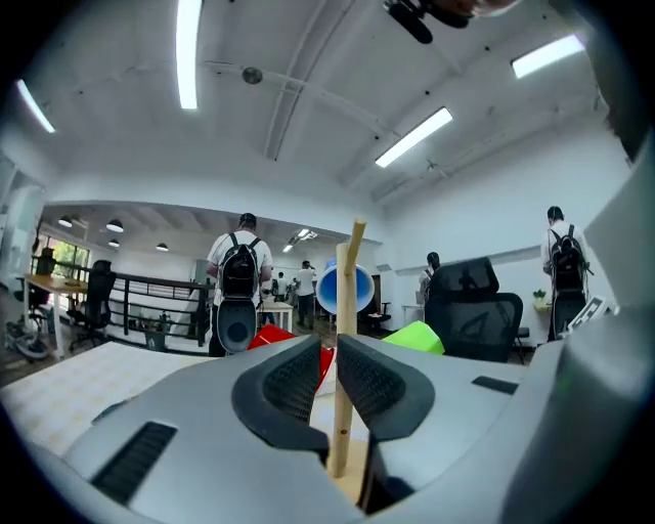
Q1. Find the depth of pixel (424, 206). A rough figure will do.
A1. about 3.1 m

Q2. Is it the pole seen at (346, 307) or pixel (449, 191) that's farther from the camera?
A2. pixel (449, 191)

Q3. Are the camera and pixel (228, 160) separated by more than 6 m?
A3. no

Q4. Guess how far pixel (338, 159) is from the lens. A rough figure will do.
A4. about 2.8 m

